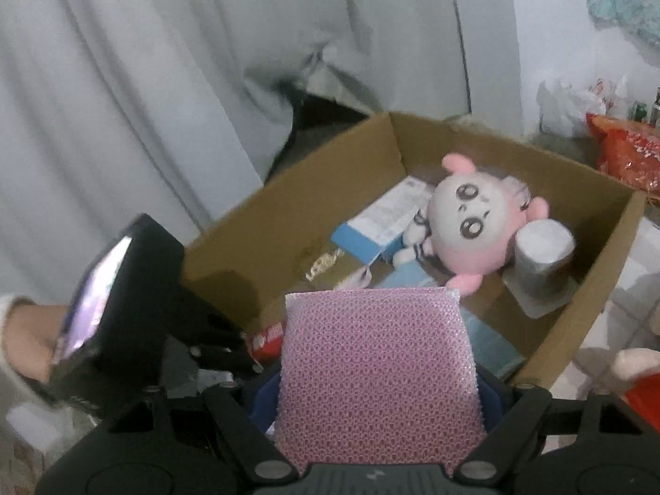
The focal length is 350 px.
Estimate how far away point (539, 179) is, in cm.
29.9
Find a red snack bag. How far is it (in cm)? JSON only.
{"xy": [637, 158], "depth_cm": 82.4}
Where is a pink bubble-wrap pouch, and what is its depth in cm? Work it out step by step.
Position in the image: (378, 373)
Edges: (281, 379), (476, 381)
Size in the image = sqrt((476 - 281)^2 + (381 - 379)^2) = 195 px
Actual size: about 6.4 cm
Depth = focal length * actual size / size in the image = 350 * 6.4 / 195 = 11.5 cm
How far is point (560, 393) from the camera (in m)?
0.262
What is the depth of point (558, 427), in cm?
7.9
